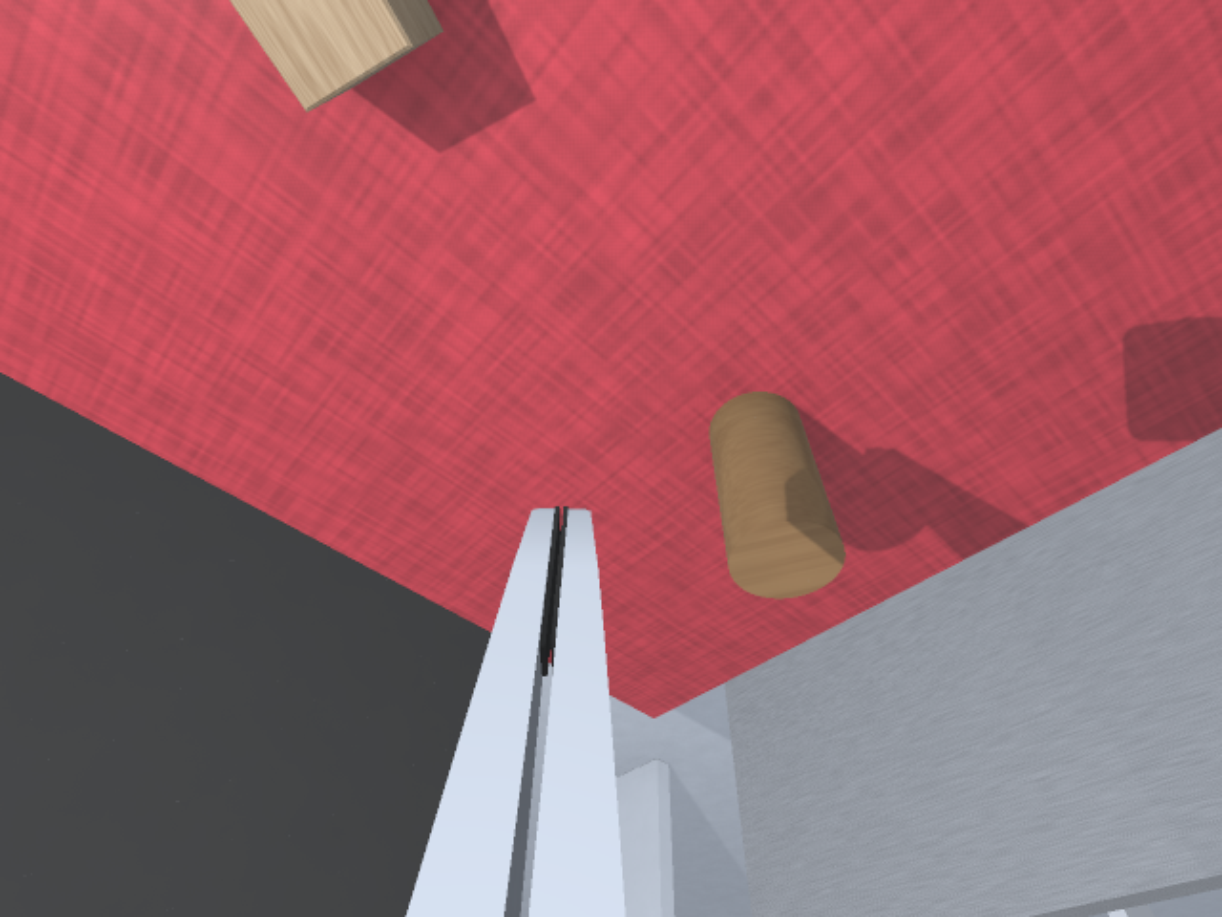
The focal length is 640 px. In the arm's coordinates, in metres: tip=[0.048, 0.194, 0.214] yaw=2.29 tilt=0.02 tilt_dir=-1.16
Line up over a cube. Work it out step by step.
Cube: at (335, 39)
Where the gripper would land: (596, 251)
Error right in the picture ≈ -0.075 m
Error up in the picture ≈ 0.078 m
Picture right, in the arm's axes = (cos(yaw), sin(yaw)) = (cos(2.29), sin(2.29)) = (-0.659, 0.752)
Picture up, in the arm's axes = (-sin(yaw), cos(yaw)) = (-0.752, -0.659)
Move = error right × picture right + error up × picture up = -0.075 × (-0.659, 0.752) + 0.078 × (-0.752, -0.659) = (-0.009, -0.108) m
New position = tip + move = (0.048, 0.194) + (-0.009, -0.108) = (0.039, 0.086) m
Distance to move = √((-0.009)² + (-0.108)²) = 0.108 m
Lined up to begin with (within 0.02 m)? 0.108 ≥ 0.02, so no
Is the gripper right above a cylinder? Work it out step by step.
Cylinder: at (772, 499)
Where the gripper would land: (596, 251)
Error right in the picture ≈ 0.073 m
Error up in the picture ≈ -0.068 m
Picture right, in the arm's axes = (cos(yaw), sin(yaw)) = (cos(2.29), sin(2.29)) = (-0.659, 0.752)
Picture up, in the arm's axes = (-sin(yaw), cos(yaw)) = (-0.752, -0.659)
Move = error right × picture right + error up × picture up = 0.073 × (-0.659, 0.752) + (-0.068) × (-0.752, -0.659) = (0.003, 0.100) m
New position = tip + move = (0.048, 0.194) + (0.003, 0.100) = (0.051, 0.294) m
Distance to move = √(0.003² + 0.100²) = 0.100 m
Lined up (within 0.02 m)? 0.100 ≥ 0.02, so no
